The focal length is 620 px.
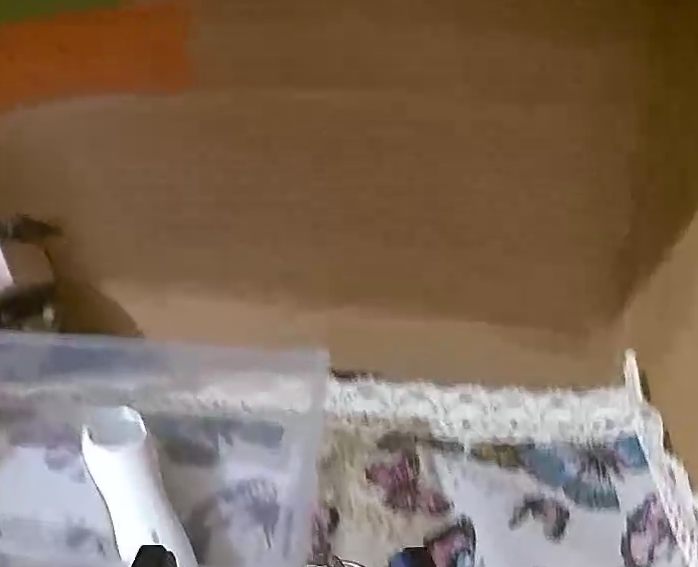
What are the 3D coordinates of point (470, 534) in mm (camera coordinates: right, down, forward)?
(65, 126, 295)

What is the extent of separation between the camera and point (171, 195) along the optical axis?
426mm

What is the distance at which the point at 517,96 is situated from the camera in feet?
1.30

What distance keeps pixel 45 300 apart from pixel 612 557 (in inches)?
16.10

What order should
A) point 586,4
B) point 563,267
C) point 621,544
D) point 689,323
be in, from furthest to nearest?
point 563,267 > point 586,4 > point 689,323 > point 621,544

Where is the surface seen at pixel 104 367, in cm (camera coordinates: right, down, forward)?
(-14.3, 4.6, 33.9)

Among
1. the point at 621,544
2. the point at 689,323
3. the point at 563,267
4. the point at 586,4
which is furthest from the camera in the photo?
the point at 563,267

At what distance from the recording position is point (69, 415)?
1.199 feet

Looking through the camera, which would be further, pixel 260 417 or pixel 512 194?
pixel 512 194

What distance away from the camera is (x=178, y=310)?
17.94 inches

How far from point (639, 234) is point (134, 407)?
365 mm

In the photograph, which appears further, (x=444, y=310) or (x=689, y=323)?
(x=444, y=310)

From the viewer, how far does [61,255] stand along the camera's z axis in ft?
1.44

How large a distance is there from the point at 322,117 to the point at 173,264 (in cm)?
15.2

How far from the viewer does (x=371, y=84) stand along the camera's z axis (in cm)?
39.8

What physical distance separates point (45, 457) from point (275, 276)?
20.5 cm

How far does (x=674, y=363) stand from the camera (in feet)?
1.11

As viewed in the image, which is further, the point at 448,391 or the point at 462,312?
the point at 462,312

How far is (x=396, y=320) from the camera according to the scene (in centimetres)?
45.7

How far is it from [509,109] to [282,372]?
0.770ft

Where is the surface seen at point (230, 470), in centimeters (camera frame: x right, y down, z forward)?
(-6.7, 10.5, 33.3)

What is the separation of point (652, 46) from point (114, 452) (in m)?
0.42

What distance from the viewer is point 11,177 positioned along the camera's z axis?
1.370 feet
